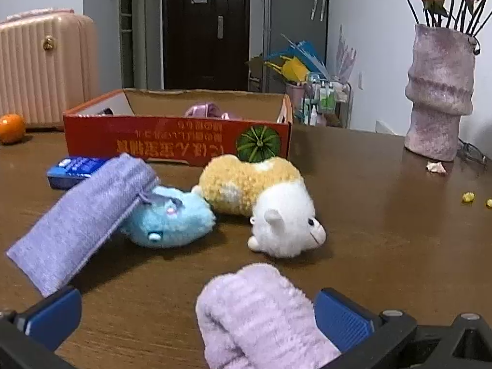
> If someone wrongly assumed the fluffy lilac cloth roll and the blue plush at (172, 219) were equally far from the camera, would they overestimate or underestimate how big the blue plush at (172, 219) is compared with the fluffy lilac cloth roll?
Underestimate
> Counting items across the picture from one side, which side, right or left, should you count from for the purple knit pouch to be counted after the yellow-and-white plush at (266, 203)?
Right
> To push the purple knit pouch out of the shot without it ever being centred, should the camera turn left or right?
Right
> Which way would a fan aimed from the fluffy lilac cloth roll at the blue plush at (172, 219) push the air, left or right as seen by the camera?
Left
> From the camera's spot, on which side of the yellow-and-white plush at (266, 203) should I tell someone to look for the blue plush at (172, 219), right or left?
Left
